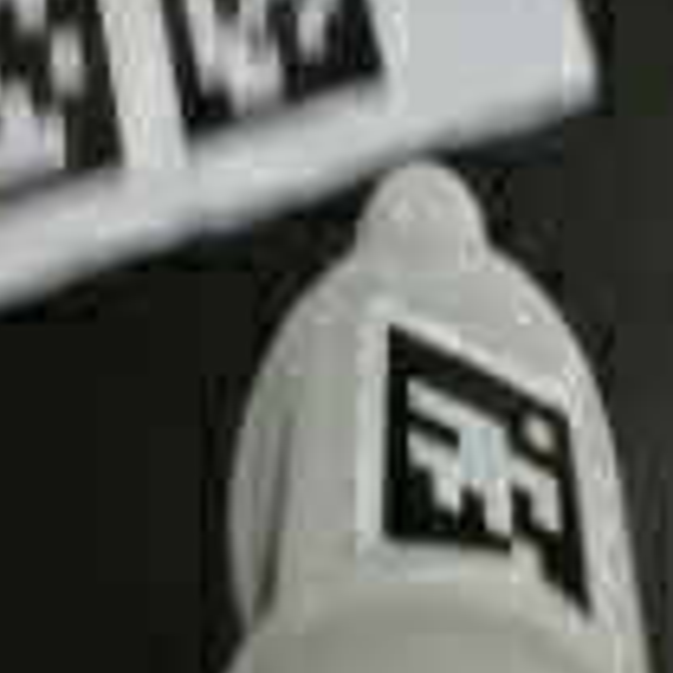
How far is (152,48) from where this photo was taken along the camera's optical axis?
24.2 cm

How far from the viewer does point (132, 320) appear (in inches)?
8.61

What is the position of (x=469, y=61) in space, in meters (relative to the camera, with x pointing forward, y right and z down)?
(0.248, 0.032, -0.037)

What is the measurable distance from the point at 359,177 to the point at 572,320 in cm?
5.1

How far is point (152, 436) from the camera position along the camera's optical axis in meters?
0.211

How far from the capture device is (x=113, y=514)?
0.205 meters

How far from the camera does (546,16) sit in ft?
0.836

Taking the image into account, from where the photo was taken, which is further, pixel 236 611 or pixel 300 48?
pixel 300 48

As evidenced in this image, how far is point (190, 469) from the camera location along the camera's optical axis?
0.209 m

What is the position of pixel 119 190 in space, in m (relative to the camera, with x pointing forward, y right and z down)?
(0.229, -0.048, -0.018)

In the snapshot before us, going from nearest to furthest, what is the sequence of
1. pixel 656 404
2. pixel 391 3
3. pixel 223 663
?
pixel 223 663 → pixel 656 404 → pixel 391 3

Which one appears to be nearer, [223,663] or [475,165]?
[223,663]

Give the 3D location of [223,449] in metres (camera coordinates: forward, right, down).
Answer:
(0.211, -0.023, 0.013)

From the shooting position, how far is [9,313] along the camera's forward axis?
0.713 ft

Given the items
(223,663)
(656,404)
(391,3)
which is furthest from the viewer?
(391,3)

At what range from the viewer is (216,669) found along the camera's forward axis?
0.645 feet

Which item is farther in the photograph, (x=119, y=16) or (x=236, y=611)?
(x=119, y=16)

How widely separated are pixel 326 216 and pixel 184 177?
1.26 inches

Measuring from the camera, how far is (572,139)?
0.243m

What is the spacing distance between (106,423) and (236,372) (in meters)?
0.027

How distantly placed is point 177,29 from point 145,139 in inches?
0.77

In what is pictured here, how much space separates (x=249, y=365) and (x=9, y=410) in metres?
0.049
